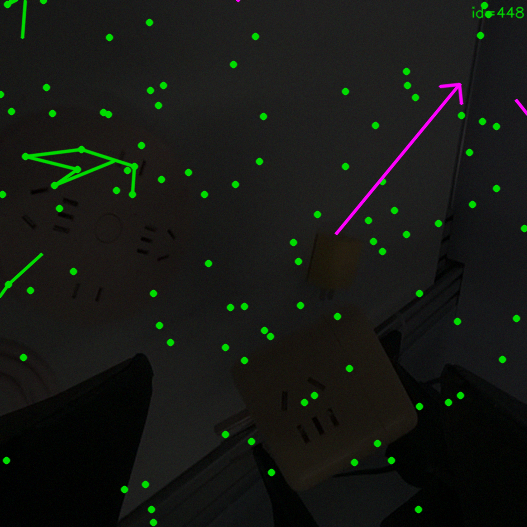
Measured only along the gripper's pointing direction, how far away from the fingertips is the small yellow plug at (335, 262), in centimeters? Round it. 22
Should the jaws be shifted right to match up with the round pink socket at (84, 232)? no
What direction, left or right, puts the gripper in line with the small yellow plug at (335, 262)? right
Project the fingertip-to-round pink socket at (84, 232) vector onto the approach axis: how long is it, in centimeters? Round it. 9
